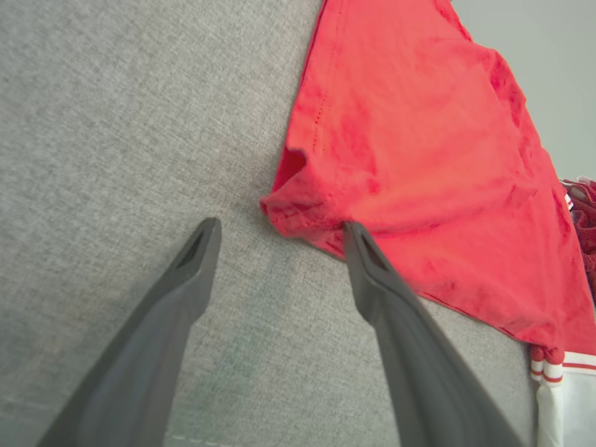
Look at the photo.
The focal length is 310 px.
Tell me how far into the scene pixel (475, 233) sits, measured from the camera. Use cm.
20.6 centimetres

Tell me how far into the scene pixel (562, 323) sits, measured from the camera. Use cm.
27.1 centimetres

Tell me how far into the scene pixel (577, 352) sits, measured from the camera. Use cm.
26.8 centimetres

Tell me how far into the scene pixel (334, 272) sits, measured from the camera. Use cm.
13.3 centimetres

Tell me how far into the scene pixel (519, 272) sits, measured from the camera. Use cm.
23.7 centimetres

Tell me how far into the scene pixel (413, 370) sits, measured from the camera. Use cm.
6.4 centimetres

